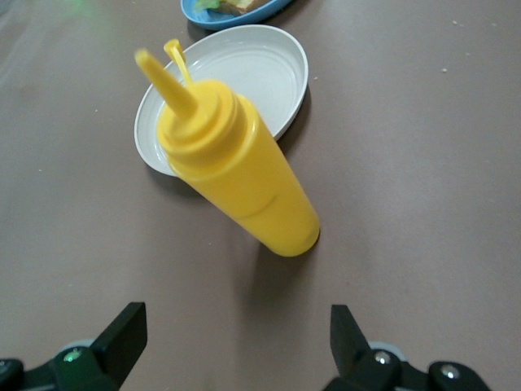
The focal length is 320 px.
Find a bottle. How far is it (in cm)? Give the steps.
Location: (244, 183)
Edge pixels: (178, 177), (265, 125)
Apparent span = √((265 - 178)² + (177 - 125)²) = 101 px
Actual span ≈ 4.4 cm
Depth = focal length · actual span / apparent span = 320 · 4.4 / 101 = 13.9 cm
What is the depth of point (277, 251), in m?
0.236
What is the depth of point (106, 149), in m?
0.395
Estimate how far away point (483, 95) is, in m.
0.249
